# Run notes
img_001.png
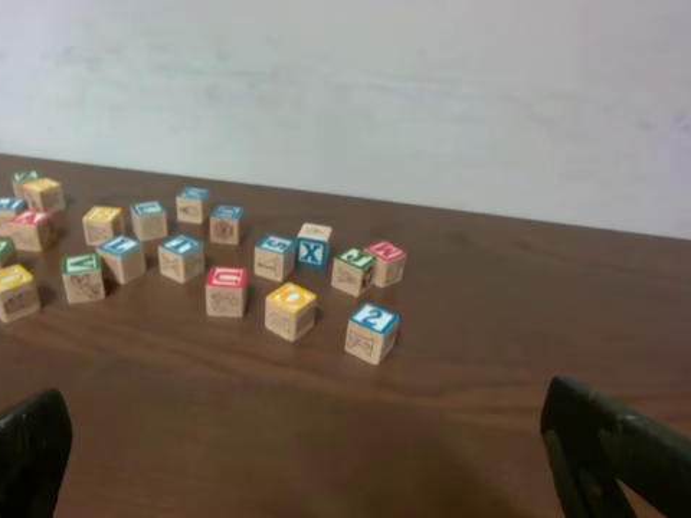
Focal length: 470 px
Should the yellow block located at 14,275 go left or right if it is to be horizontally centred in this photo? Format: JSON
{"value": "right"}
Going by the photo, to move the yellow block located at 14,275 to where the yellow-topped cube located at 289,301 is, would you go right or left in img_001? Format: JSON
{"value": "right"}
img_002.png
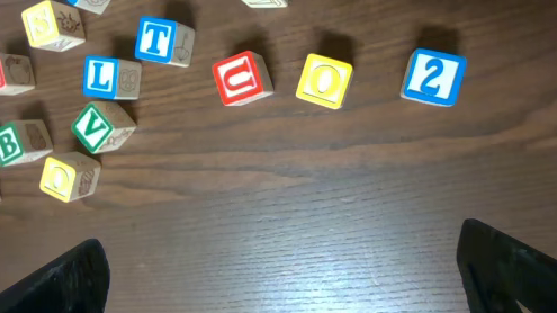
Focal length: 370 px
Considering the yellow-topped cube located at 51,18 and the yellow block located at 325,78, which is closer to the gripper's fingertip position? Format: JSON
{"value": "yellow block"}
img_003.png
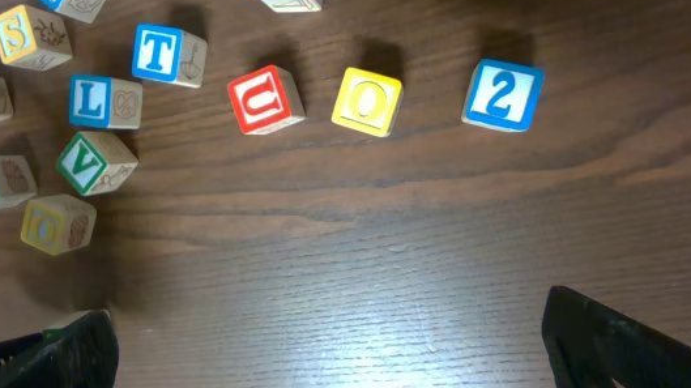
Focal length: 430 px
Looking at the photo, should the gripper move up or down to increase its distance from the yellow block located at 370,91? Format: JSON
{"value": "down"}
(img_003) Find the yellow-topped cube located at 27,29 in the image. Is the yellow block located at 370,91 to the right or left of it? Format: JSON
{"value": "right"}
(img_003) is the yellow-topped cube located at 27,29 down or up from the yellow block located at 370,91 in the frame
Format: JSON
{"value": "up"}
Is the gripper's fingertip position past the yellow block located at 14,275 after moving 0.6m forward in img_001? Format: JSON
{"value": true}
